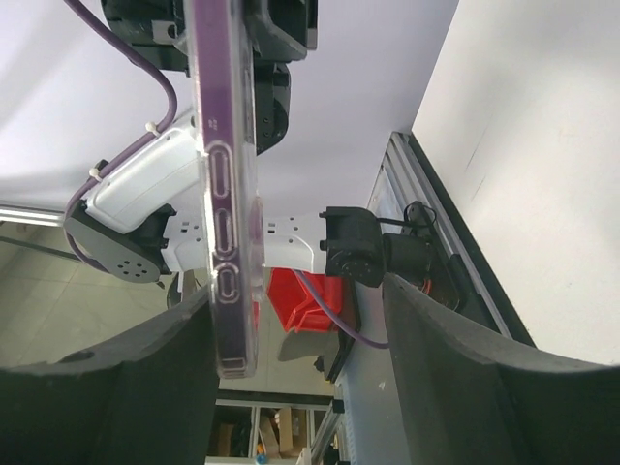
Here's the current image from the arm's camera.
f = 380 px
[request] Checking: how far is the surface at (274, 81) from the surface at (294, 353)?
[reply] 78.9 in
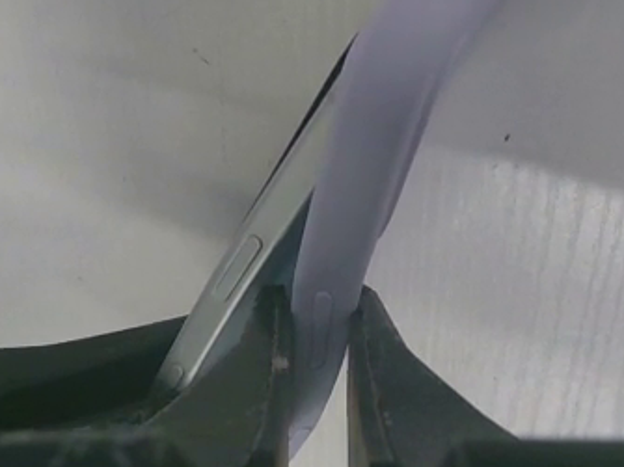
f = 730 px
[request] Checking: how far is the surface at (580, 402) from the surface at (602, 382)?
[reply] 0.4 in
